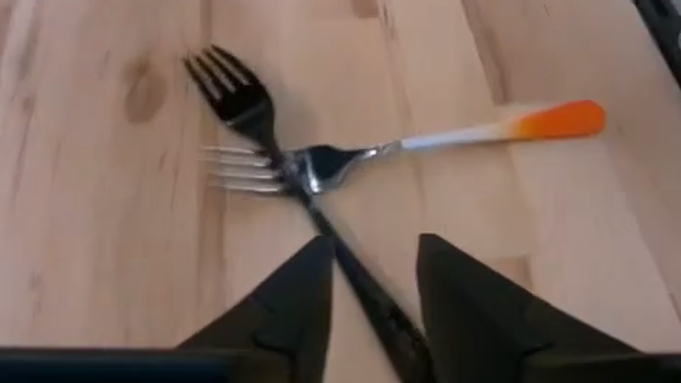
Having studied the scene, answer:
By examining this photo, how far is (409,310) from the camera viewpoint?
0.17 metres

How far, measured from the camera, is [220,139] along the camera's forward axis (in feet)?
0.65

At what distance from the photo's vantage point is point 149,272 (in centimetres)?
17.3

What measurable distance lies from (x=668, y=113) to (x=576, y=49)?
52 millimetres

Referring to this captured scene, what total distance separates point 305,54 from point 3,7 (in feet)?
0.49

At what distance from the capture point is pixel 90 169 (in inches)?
7.43

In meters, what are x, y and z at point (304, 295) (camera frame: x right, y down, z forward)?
(-0.006, 0.016, 0.074)

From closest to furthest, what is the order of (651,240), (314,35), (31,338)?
1. (31,338)
2. (651,240)
3. (314,35)

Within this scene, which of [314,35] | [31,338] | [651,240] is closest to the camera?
[31,338]

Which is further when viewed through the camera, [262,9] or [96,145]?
[262,9]

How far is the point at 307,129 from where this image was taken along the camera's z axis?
20.2 cm

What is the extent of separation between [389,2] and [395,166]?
9.6cm

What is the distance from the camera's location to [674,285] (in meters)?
0.18

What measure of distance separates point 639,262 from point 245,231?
0.511ft

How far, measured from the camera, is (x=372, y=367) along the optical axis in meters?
0.16

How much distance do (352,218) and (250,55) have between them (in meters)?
0.09

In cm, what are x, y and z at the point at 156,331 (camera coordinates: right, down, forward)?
(-6.4, 4.9, 16.4)

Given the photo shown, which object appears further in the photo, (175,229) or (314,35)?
(314,35)

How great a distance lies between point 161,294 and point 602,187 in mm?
183

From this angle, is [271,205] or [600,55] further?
[600,55]

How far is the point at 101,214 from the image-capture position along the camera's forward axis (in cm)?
18.1

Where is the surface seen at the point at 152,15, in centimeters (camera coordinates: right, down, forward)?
(-9.2, -8.6, 22.5)

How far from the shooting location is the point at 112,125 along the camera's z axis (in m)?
0.20
